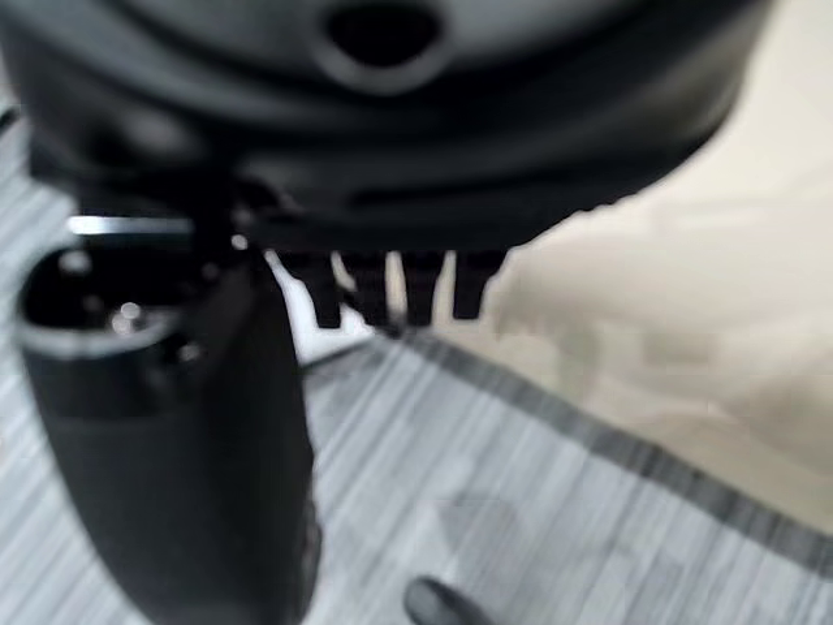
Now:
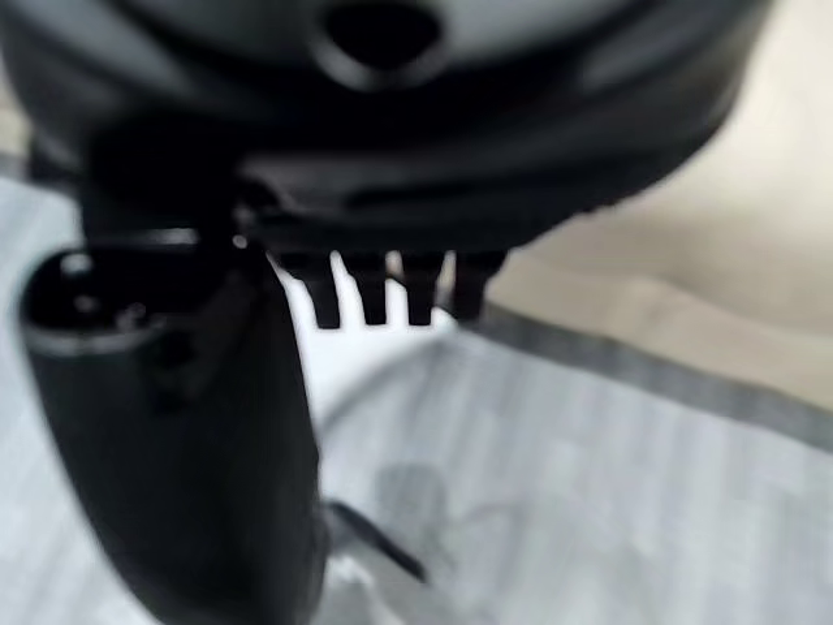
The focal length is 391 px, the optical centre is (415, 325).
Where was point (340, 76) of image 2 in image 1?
on the gripper
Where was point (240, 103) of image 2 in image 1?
on the gripper
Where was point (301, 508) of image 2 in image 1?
on the gripper
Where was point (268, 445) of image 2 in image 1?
on the gripper
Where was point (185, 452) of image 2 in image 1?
on the gripper
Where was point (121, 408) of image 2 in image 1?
on the gripper
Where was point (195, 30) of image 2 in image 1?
on the gripper
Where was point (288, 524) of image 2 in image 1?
on the gripper
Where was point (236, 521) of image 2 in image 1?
on the gripper
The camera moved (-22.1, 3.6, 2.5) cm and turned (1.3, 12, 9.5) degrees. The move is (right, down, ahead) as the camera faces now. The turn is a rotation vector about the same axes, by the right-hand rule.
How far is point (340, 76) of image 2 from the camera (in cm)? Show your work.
Same point in image 1: it moves with the camera, so can't triangulate
Depth by eye: about 4.5 cm
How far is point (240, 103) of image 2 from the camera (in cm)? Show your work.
Same point in image 1: it moves with the camera, so can't triangulate
Depth by eye: about 4.6 cm
